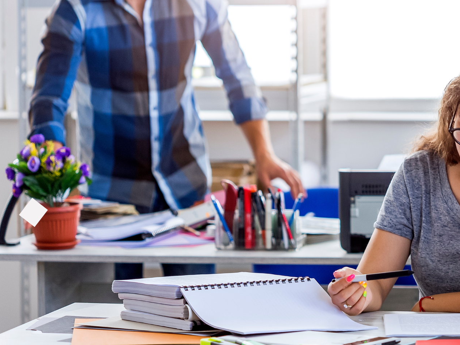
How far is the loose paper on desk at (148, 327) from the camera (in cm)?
328.0
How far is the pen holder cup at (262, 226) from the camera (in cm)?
388.8
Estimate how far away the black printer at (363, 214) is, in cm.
385.8
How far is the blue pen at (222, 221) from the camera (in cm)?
386.8
